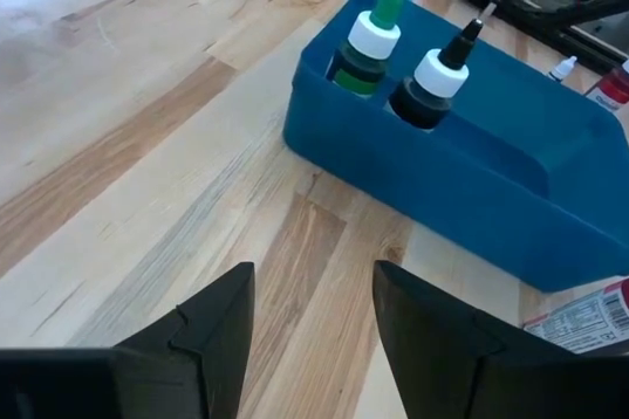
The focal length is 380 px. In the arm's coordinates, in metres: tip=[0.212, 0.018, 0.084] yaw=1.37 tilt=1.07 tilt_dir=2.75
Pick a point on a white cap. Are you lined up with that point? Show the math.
White cap: pixel (371, 40)
Going straight down, the gripper lands at: (238, 376)
Gap right in the image ≈ 0.040 m
Gap up in the image ≈ 0.156 m
Image right, in the arm's axes = (cos(yaw), sin(yaw)) = (cos(1.37), sin(1.37)) = (0.199, 0.980)
Image up, in the arm's axes = (-sin(yaw), cos(yaw)) = (-0.980, 0.199)
Move = gap right * image right + gap up * image up = 0.040 * (0.199, 0.980) + 0.156 * (-0.980, 0.199) = (-0.145, 0.070) m
Target = tip + move = (0.212, 0.018) + (-0.145, 0.070) = (0.067, 0.088) m
Length of the move = sqrt((-0.145)^2 + 0.070^2) = 0.161 m
Lined up (within 0.02 m)? 0.161 >= 0.02, so no
